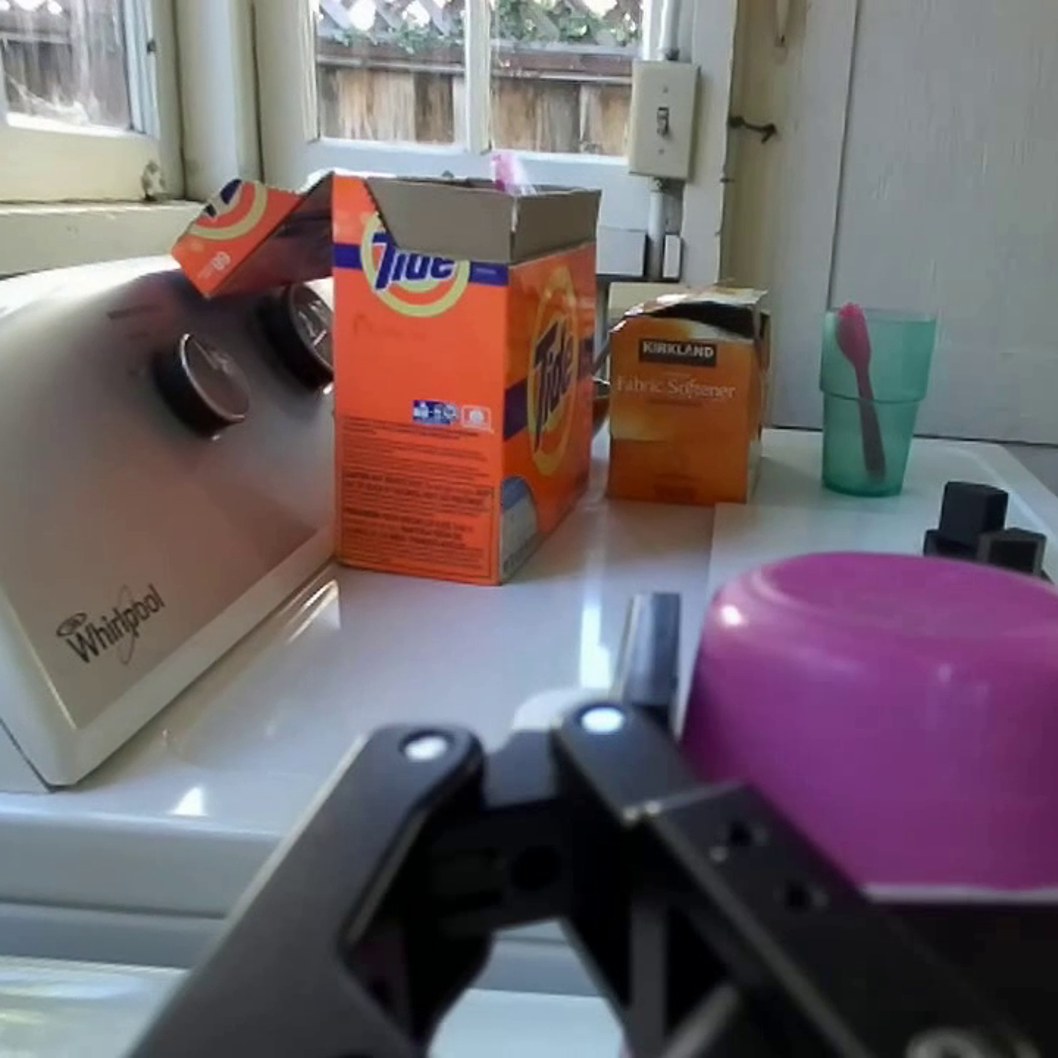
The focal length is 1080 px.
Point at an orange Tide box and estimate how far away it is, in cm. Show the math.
Position in the image: (434, 440)
Endpoints: (375, 569), (388, 178)
Apparent span = √((388 − 375)² + (569 − 178)²) = 391 px
Real span ≈ 21.6 cm
Distance from the camera = focal length × real span ÷ apparent span = 1080 × 21.6 ÷ 391 = 59.7 cm
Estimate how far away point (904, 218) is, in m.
1.201
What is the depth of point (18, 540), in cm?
40.0
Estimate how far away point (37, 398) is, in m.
0.444
